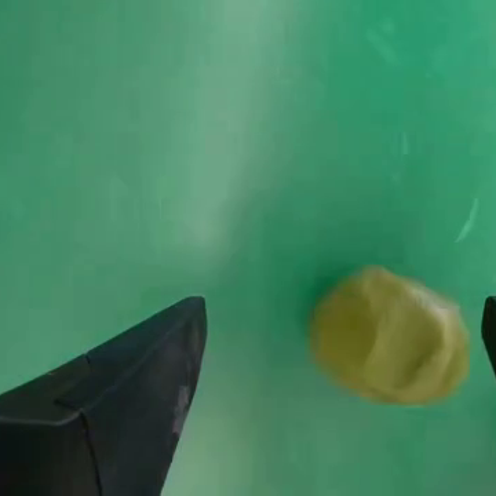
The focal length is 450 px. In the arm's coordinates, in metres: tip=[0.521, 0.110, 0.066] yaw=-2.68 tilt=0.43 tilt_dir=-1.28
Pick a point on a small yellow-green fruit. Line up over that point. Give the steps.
Small yellow-green fruit: at (391, 335)
Going straight down, the gripper lands at: (333, 310)
Gap right in the image: about 0.017 m
Gap up in the image: about -0.008 m
Image right, in the arm's axes = (cos(yaw), sin(yaw)) = (cos(-2.68), sin(-2.68)) = (-0.895, -0.445)
Image up, in the arm's axes = (-sin(yaw), cos(yaw)) = (0.445, -0.895)
Move = gap right * image right + gap up * image up = 0.017 * (-0.895, -0.445) + (-0.008) * (0.445, -0.895) = (-0.019, 0.000) m
New position = tip + move = (0.521, 0.110) + (-0.019, 0.000) = (0.502, 0.110) m
Length of the move = sqrt((-0.019)^2 + 0.000^2) = 0.019 m
Lined up to begin with (within 0.02 m)? 0.019 < 0.02, so yes
